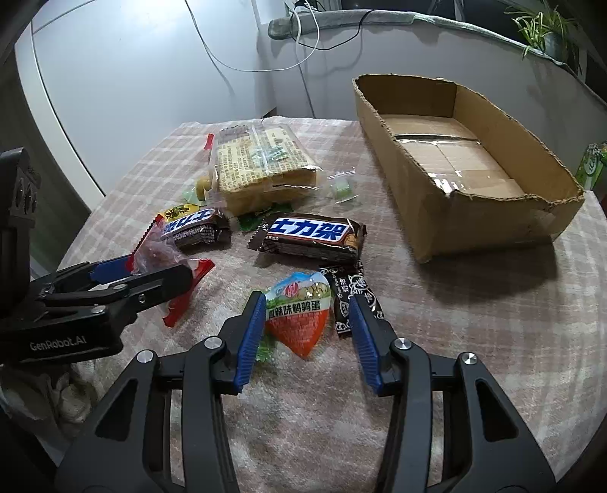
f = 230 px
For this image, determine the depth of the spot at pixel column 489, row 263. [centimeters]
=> It's 13.0 centimeters away.
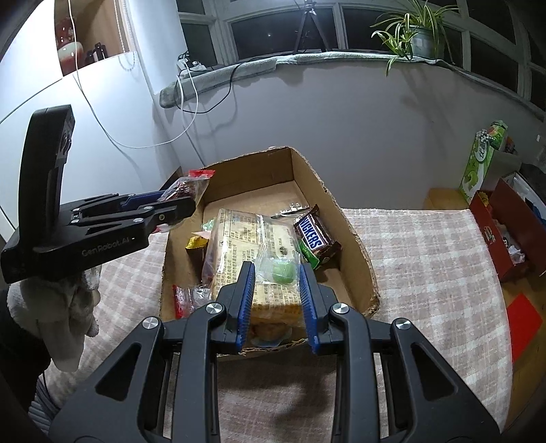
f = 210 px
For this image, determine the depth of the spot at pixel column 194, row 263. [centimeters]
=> It's 22.8 centimeters away.
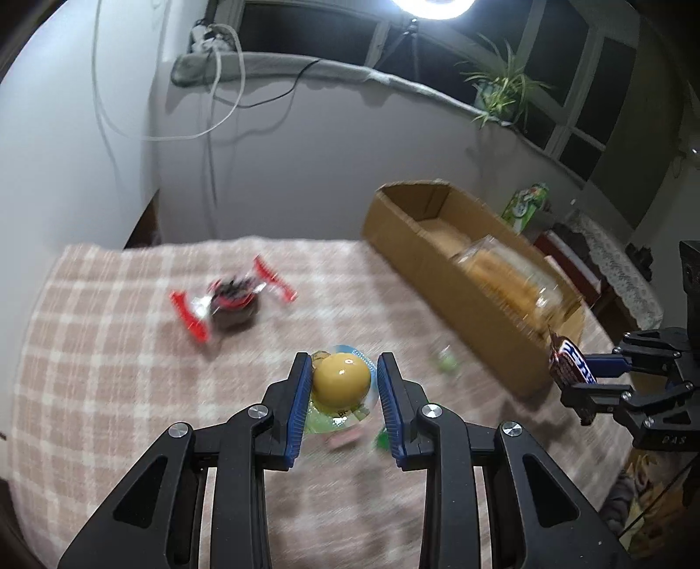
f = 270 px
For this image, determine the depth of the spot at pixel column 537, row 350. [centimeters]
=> It's 16.7 centimeters away.
